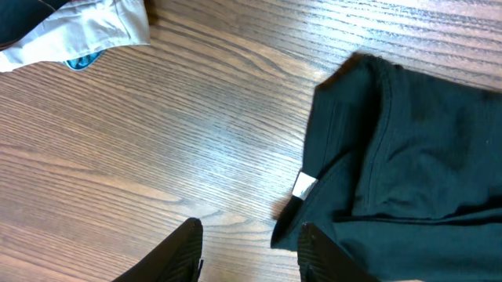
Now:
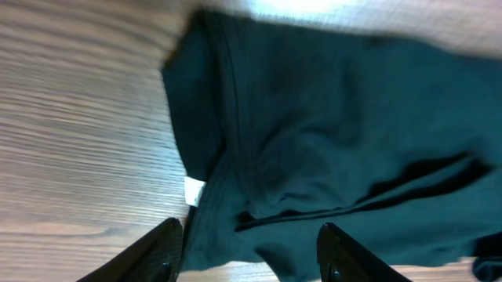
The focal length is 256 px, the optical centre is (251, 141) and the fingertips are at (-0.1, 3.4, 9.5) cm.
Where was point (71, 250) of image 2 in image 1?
[149, 210]
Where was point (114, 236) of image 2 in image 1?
[183, 206]
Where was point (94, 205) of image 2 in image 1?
[178, 178]
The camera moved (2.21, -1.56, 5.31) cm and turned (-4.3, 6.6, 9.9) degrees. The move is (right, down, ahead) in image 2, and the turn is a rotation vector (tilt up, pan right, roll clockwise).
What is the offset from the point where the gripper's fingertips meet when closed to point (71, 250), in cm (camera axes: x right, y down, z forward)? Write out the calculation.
Match in image 1: (149, 210)
Lens distortion: small
Without the rotation = (149, 210) rotated by (4.3, -6.6, -9.9) degrees = (128, 212)
Parallax in x = 128 - 71 = 57 px
Pixels from centre = 128 - 251 = -123 px
Depth = (focal length × move right - pixels from centre × move ahead) / parallax = (256 × 2.21 - (-123) × 5.31) / 57 = (565.76 - (-653.13)) / 57 = 1218.89 / 57 = 21.4 cm
Right of the camera ≈ -15.3 cm
Down from the camera ≈ 9.2 cm
Offset = (right, down, depth) - fingertips = (-15.3, 9.2, 21.4) - (-0.1, 3.4, 9.5) = (-15.2, 5.8, 11.9) cm
Between the fingers? no
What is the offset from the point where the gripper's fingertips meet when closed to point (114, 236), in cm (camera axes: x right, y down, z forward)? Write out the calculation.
Match in image 1: (183, 206)
Lens distortion: small
Without the rotation = (183, 206) rotated by (4.3, -6.6, -9.9) degrees = (163, 201)
Parallax in x = 163 - 114 = 49 px
Pixels from centre = 163 - 251 = -88 px
Depth = (focal length × move right - pixels from centre × move ahead) / parallax = (256 × 2.21 - (-88) × 5.31) / 49 = (565.76 - (-467.28)) / 49 = 1033.04 / 49 = 21.1 cm
Right of the camera ≈ -11.5 cm
Down from the camera ≈ 7.9 cm
Offset = (right, down, depth) - fingertips = (-11.5, 7.9, 21.1) - (-0.1, 3.4, 9.5) = (-11.4, 4.5, 11.6) cm
Between the fingers? no
